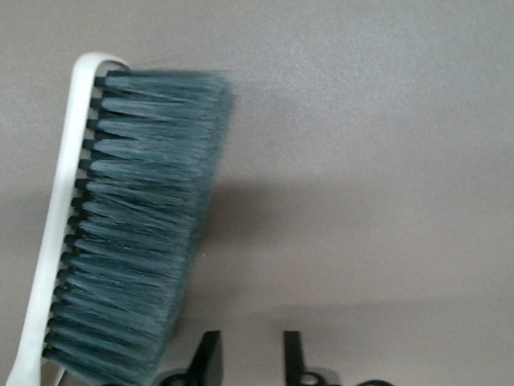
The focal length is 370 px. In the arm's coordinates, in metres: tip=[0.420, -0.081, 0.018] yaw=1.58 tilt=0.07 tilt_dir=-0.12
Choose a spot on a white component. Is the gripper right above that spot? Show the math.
White component: pixel (34, 377)
Going straight down, the gripper lands at: (255, 323)
Offset right in the picture ≈ -0.098 m
Offset up in the picture ≈ -0.011 m
Picture right, in the arm's axes = (cos(yaw), sin(yaw)) = (cos(1.58), sin(1.58)) = (-0.009, 1.000)
Picture up, in the arm's axes = (-sin(yaw), cos(yaw)) = (-1.000, -0.009)
Move = offset right · picture right + offset up · picture up = -0.098 · (-0.009, 1.000) + (-0.011) · (-1.000, -0.009) = (0.012, -0.098) m
New position = tip + move = (0.420, -0.081) + (0.012, -0.098) = (0.432, -0.179) m
Length of the move = √(0.012² + (-0.098)²) = 0.099 m
Lined up (within 0.02 m)? 0.099 ≥ 0.02, so no
